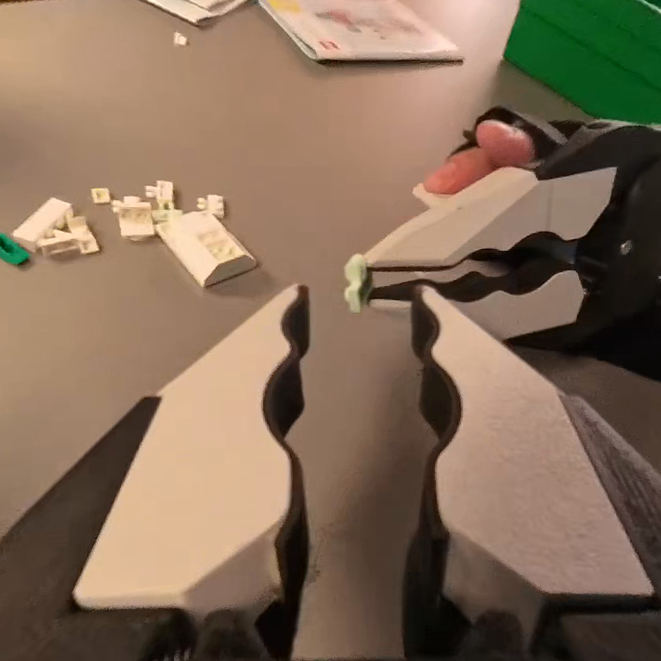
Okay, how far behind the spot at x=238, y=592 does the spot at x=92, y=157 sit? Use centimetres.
~25.8 centimeters
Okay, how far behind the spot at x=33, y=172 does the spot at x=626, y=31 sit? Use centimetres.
~14.7 centimeters
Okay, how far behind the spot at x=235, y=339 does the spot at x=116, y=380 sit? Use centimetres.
~12.5 centimeters
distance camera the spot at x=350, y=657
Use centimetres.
~18.5 centimeters
